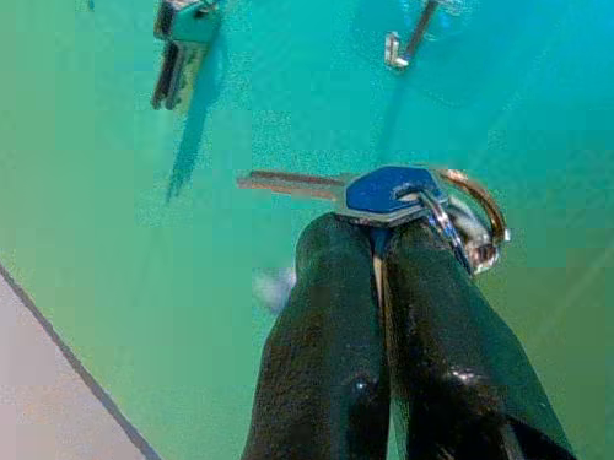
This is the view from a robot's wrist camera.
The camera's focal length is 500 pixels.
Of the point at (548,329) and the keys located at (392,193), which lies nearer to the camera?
The keys located at (392,193) is in front.
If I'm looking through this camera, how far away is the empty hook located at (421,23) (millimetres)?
Close to 142 mm.
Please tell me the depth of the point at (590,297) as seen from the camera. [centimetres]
13.3 cm.
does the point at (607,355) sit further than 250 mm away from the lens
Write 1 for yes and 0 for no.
0
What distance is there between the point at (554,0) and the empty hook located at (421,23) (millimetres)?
I'd say 36 mm.
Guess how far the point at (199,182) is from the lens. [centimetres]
Looks like 22.1 cm.
